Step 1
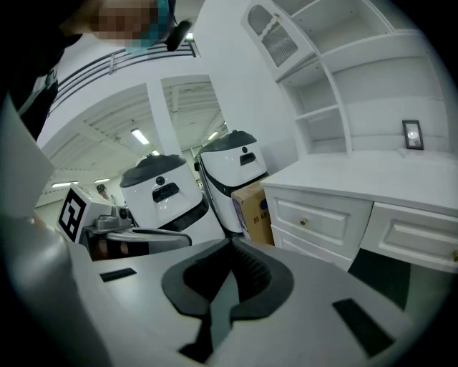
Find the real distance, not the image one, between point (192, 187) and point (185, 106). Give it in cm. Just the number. 291.0
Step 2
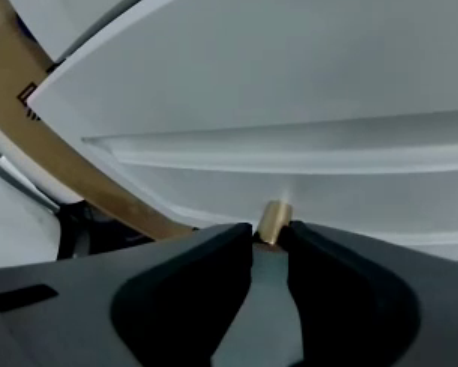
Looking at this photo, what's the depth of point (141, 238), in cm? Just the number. 72.0
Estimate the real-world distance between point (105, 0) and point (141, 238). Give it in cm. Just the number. 71.0
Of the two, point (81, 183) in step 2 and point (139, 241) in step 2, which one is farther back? point (139, 241) in step 2
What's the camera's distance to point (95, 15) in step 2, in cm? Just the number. 10.4
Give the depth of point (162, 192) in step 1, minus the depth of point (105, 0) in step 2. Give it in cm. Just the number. 53.4
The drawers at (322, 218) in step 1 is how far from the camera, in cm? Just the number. 27.8
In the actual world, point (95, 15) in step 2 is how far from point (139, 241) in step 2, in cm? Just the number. 71.7
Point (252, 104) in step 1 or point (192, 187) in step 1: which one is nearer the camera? point (192, 187) in step 1
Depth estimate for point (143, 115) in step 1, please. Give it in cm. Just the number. 194.2
